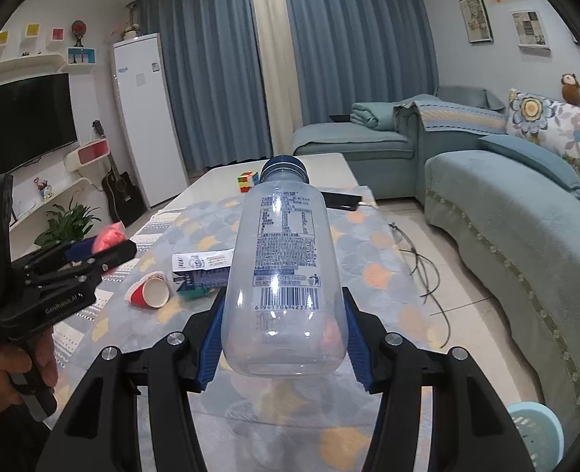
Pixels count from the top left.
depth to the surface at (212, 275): 13 in
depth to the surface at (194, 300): 14 in
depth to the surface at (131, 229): 66 in
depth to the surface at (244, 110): 79 in
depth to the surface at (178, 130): 80 in
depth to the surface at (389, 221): 48 in
